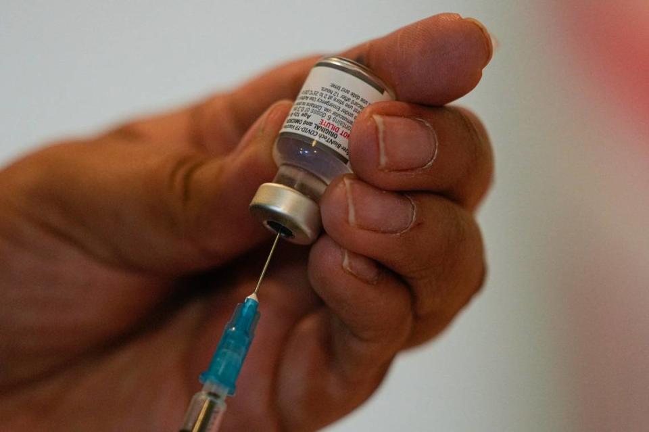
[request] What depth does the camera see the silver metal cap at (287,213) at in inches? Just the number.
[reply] 5.7
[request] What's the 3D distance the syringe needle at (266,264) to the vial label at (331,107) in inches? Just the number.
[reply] 1.2
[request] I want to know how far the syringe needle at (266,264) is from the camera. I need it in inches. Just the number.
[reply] 6.0
